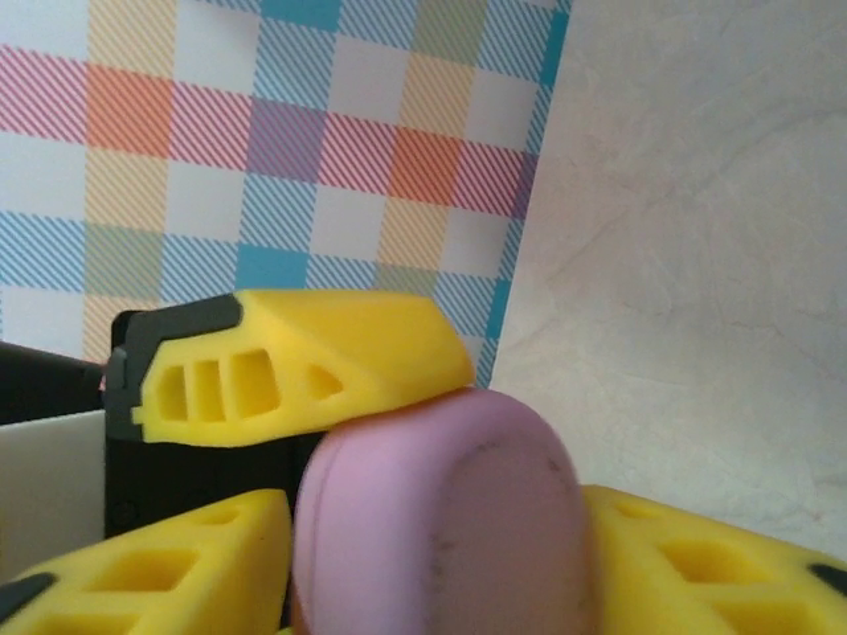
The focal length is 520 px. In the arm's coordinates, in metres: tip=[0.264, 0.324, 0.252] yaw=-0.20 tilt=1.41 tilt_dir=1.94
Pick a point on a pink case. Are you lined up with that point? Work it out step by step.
Pink case: pixel (444, 529)
Spot straight below the gripper: right of the image
Error right in the image: about 0.022 m (as if seen from straight overhead; perspective puts the point's pixel left of the landing spot)
Error up in the image: about -0.006 m
Image right, in the arm's axes = (cos(yaw), sin(yaw)) = (cos(-0.20), sin(-0.20)) = (0.980, -0.199)
Image up, in the arm's axes = (-sin(yaw), cos(yaw)) = (0.199, 0.980)
Move = error right * image right + error up * image up = 0.022 * (0.980, -0.199) + (-0.006) * (0.199, 0.980) = (0.020, -0.010) m
Target = tip + move = (0.264, 0.324) + (0.020, -0.010) = (0.284, 0.314) m
Distance to move = sqrt(0.020^2 + (-0.010)^2) = 0.022 m
Lined up (within 0.02 m)? 0.022 >= 0.02, so no
